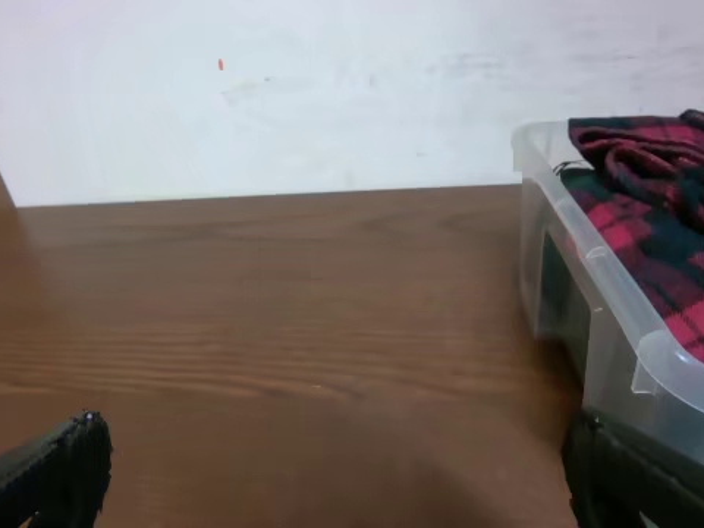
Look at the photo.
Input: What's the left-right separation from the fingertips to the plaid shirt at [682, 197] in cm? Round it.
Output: 18 cm right
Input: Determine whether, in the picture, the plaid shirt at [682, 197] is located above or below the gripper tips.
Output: above
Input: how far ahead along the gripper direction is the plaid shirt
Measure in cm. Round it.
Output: 16 cm
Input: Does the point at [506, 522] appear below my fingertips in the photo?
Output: yes
